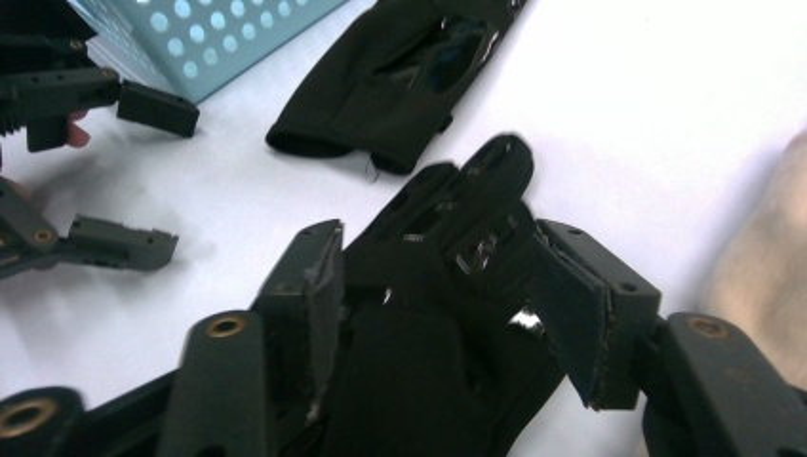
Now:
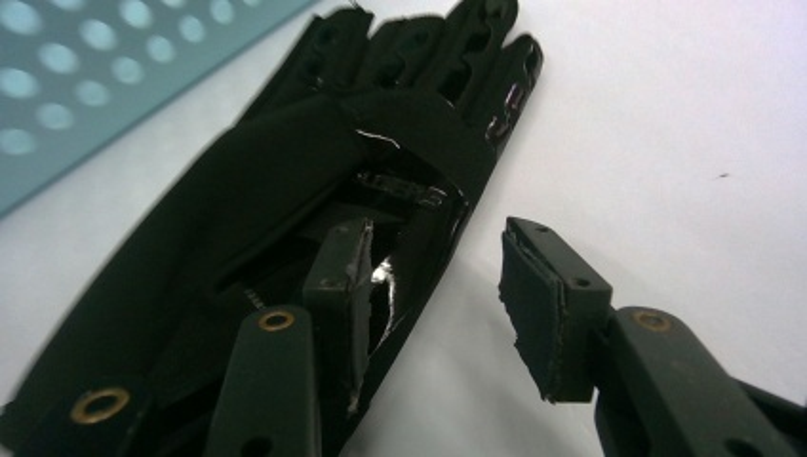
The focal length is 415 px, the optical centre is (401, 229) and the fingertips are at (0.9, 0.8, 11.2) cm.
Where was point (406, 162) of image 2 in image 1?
[466, 17]
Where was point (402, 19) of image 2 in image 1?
out of view
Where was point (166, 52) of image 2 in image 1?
[286, 10]
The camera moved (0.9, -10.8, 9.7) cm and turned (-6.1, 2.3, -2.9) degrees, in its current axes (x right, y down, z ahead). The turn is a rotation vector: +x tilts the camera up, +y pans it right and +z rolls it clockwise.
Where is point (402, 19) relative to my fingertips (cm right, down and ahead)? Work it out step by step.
Same point in image 1: out of view, so can't triangulate
Depth ~ 17.2 cm
Right of the camera = (x - centre x) * depth / focal length = (402 - 401) * 17.2 / 415 = 0.0 cm
Down from the camera = (y - centre y) * depth / focal length = (19 - 229) * 17.2 / 415 = -8.7 cm
Offset = (right, down, depth) - fingertips = (0.0, -8.7, 17.2) - (0.9, 0.8, 11.2) = (-0.9, -9.5, 6.0) cm
If I closed now, would that point be between the fingertips? no
